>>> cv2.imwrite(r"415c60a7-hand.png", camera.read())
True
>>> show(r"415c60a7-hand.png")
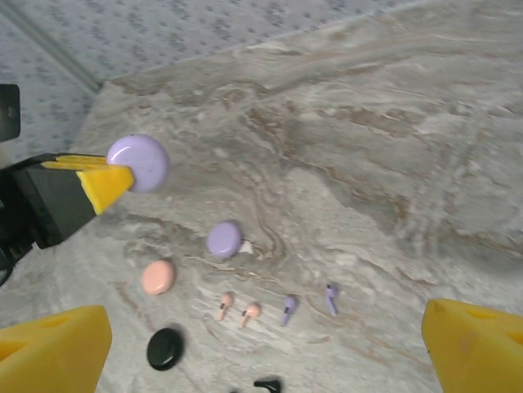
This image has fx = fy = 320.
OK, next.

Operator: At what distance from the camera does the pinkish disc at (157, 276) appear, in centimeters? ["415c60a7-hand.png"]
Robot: 44.3 centimeters
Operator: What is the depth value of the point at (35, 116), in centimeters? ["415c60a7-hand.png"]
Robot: 74.1 centimeters
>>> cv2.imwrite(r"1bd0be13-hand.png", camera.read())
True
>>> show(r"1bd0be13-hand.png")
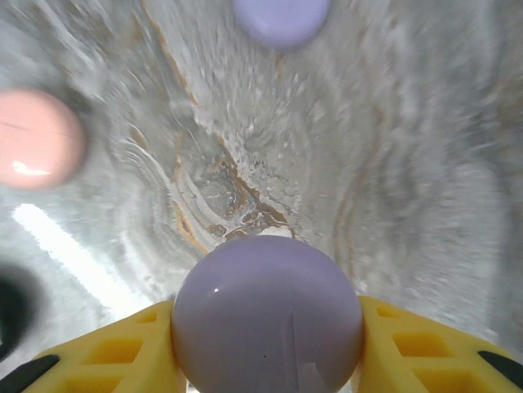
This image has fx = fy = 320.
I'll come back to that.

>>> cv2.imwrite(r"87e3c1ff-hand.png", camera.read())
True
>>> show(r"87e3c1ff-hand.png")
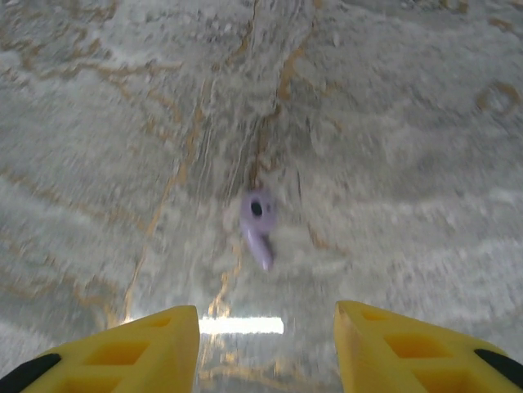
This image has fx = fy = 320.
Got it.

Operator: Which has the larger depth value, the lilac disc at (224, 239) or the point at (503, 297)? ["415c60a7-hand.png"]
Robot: the lilac disc at (224, 239)
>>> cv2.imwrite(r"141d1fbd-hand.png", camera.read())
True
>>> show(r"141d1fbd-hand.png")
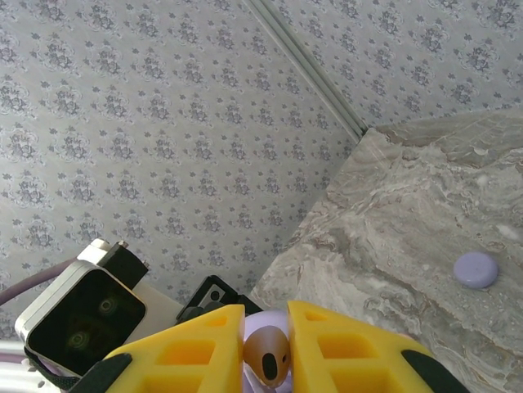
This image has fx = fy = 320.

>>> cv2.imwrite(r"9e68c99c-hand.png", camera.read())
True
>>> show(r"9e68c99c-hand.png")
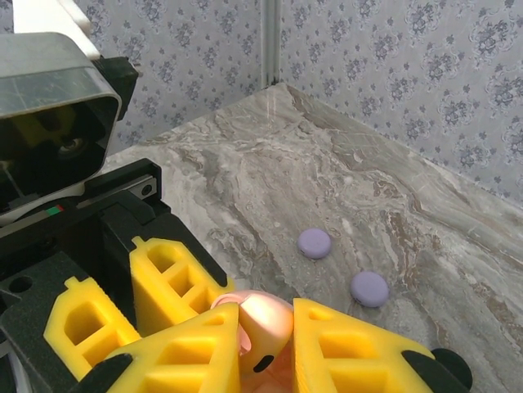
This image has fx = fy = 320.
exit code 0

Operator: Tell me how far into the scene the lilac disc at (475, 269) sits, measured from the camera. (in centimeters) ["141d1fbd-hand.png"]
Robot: 40.3 centimeters
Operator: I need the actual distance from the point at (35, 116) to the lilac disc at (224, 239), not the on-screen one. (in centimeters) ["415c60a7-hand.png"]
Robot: 62.6 centimeters
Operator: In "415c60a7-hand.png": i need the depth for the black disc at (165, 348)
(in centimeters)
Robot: 39.1 centimeters
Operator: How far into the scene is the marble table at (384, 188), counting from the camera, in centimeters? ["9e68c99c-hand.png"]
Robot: 58.1 centimeters
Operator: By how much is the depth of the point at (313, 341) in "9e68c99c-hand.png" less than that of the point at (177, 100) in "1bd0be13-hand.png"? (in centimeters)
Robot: 10.3 centimeters
